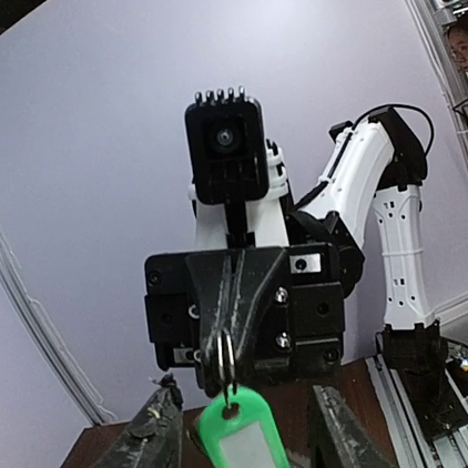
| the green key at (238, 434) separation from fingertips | 0.4 inches |
